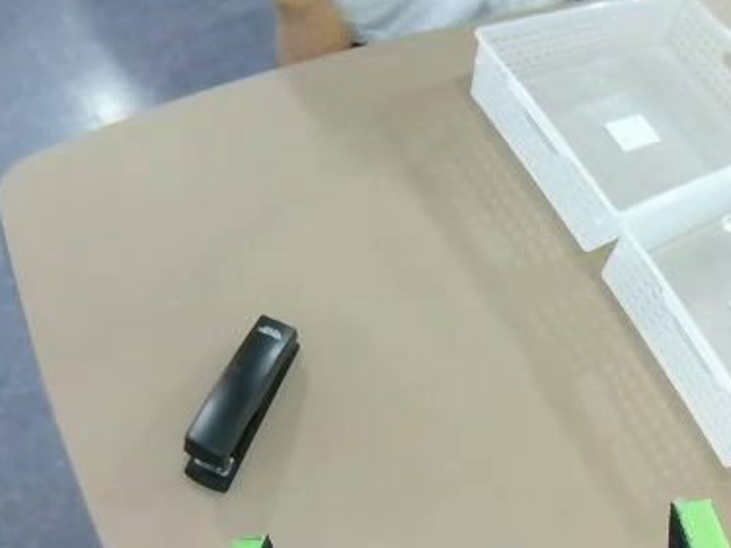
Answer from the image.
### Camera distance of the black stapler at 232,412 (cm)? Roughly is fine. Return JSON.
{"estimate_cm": 43}

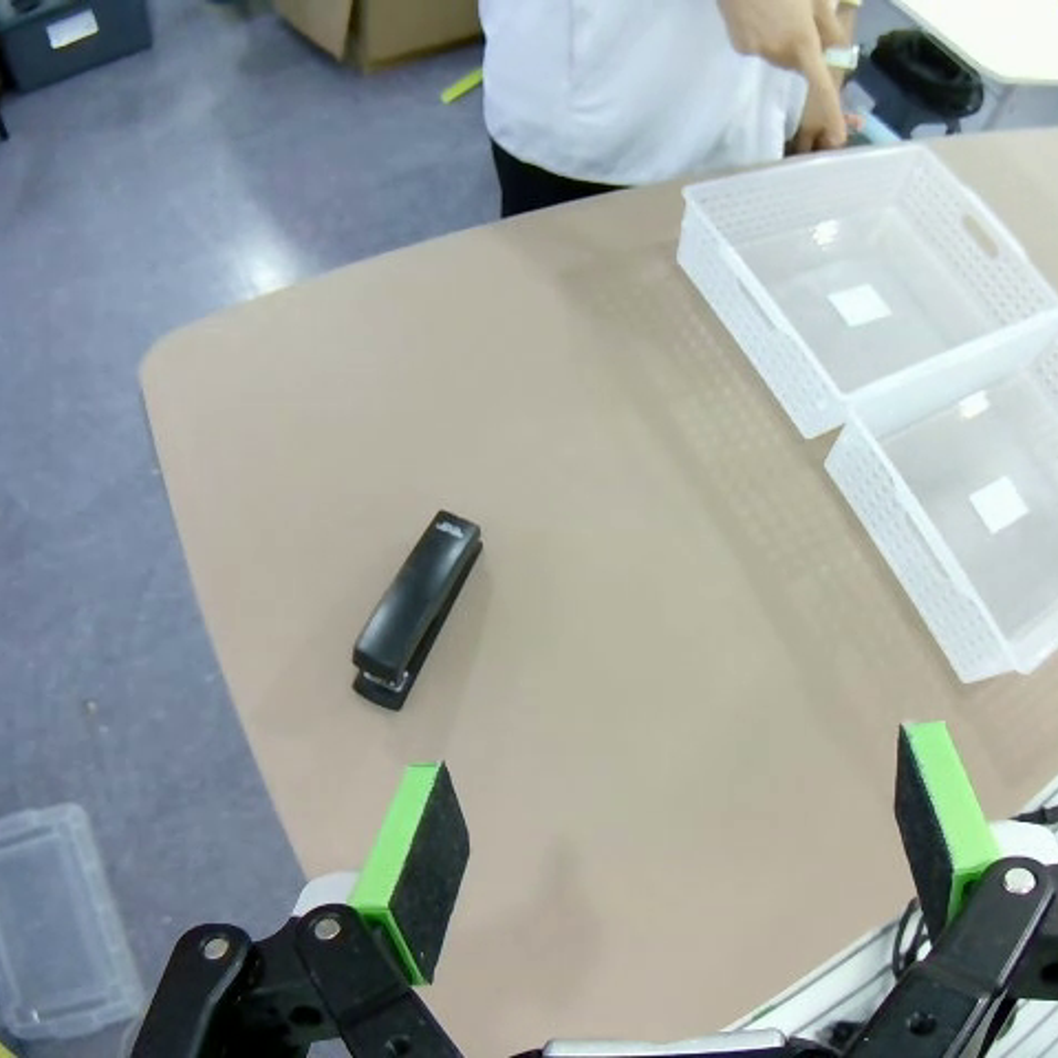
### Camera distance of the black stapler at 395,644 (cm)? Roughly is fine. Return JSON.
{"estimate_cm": 42}

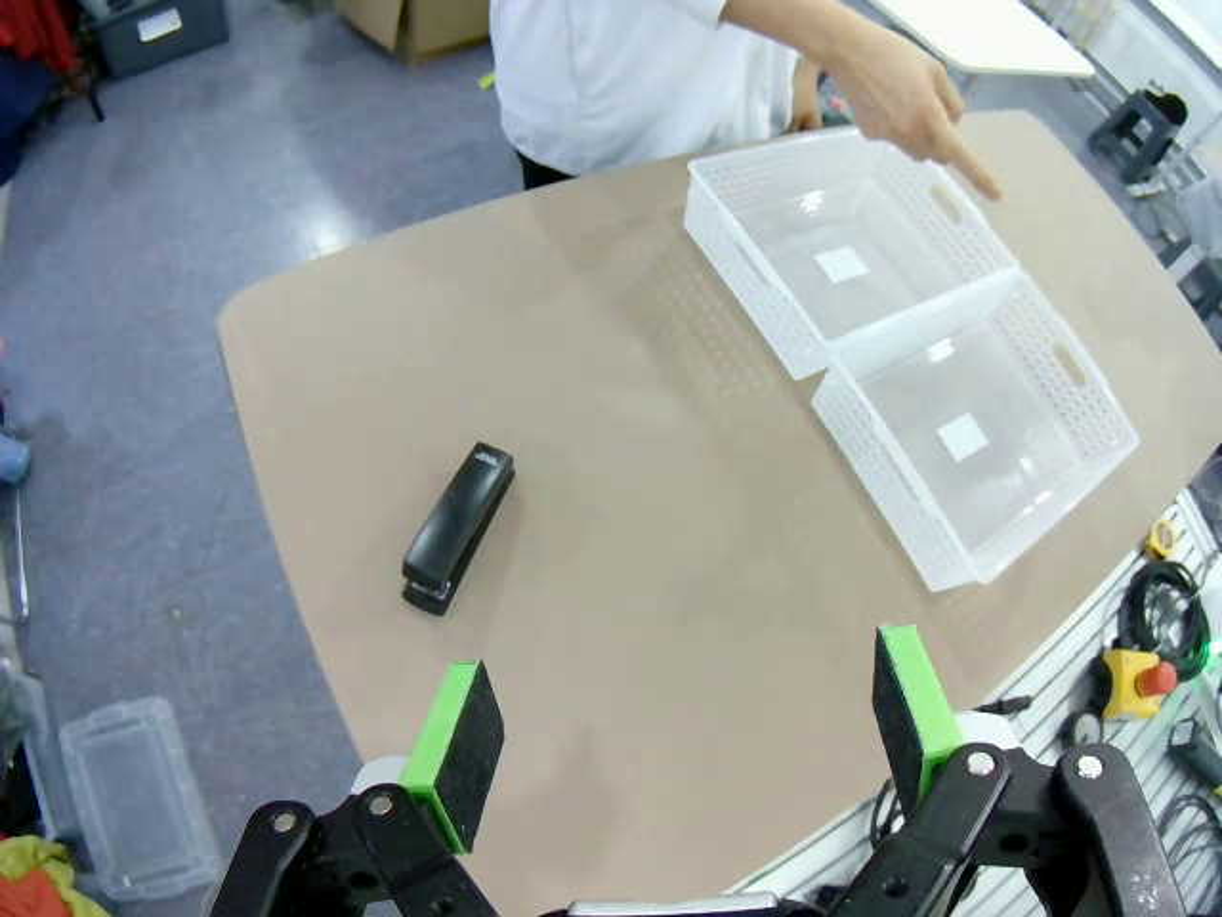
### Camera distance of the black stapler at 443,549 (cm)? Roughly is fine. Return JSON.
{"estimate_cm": 42}

